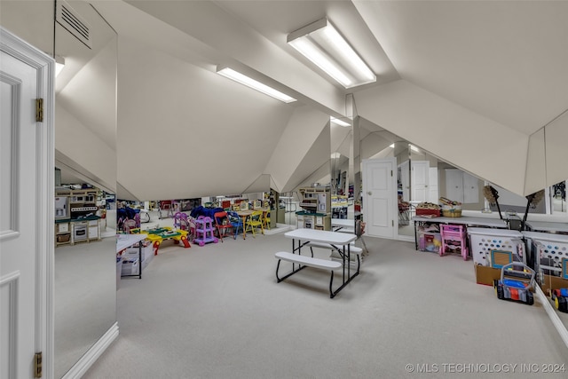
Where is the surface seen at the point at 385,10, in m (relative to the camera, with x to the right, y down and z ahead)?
(0.81, -1.44, 1.97)

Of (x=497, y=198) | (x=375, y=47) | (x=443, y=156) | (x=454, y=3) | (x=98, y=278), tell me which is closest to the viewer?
(x=454, y=3)

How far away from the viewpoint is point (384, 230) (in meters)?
5.94

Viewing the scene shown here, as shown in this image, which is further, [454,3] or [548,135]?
[548,135]

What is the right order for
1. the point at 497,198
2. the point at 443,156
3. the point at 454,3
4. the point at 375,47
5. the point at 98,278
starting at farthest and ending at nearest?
the point at 497,198, the point at 443,156, the point at 375,47, the point at 98,278, the point at 454,3

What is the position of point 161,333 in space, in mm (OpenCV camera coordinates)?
(-1116, 1305, 2238)

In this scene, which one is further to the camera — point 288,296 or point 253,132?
point 253,132

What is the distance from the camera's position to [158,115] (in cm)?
373

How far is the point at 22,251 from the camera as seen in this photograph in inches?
51.1

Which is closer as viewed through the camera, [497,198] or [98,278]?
[98,278]

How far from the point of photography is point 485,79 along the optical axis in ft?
7.74

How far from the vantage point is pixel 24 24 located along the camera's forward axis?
1.33 meters

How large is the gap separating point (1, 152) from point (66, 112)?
55 cm

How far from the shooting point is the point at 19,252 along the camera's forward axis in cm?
128

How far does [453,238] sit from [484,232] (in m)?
0.89

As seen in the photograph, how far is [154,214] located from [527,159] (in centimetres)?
950

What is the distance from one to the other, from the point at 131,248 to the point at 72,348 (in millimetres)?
2255

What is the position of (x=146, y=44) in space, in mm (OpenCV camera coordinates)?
(-1551, -1636, 2789)

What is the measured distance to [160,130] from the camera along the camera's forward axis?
13.0 feet

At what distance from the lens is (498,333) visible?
220 cm

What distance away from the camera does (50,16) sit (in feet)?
4.91

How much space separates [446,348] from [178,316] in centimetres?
246

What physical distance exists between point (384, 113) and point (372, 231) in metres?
3.07
